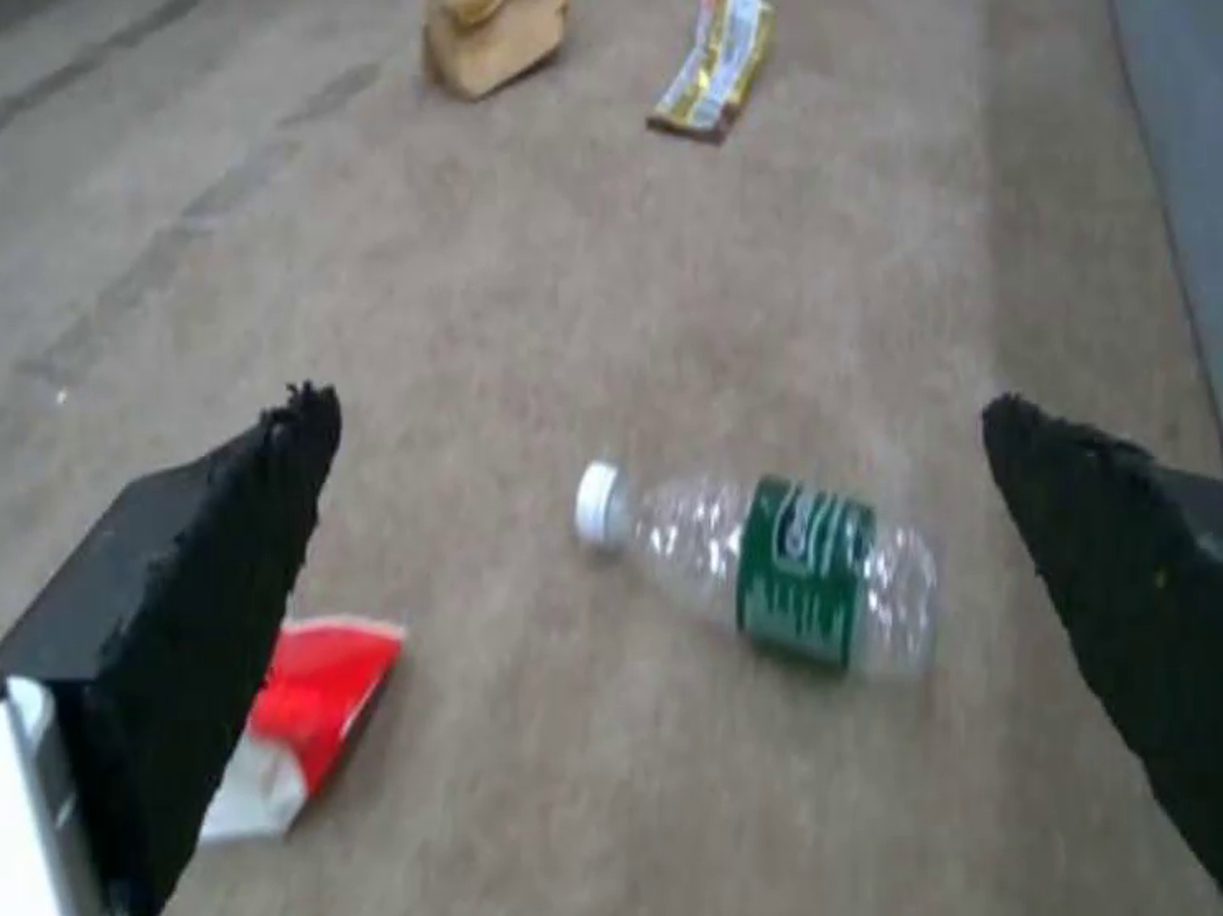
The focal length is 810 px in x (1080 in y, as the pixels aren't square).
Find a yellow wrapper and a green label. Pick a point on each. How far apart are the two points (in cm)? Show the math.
Yellow wrapper: pixel (707, 93), depth ≈ 78.3 cm
Green label: pixel (806, 537), depth ≈ 36.6 cm
Difference in the image plane ≈ 27.8 cm
Depth difference = 78.3 - 36.6 = 41.7 cm
Distance = √(difference in the image plane² + depth difference²) = √(27.8² + 41.7²) = 50.1 cm
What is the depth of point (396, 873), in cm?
34.4
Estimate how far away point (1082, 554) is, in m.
0.10
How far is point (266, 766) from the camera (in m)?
0.33
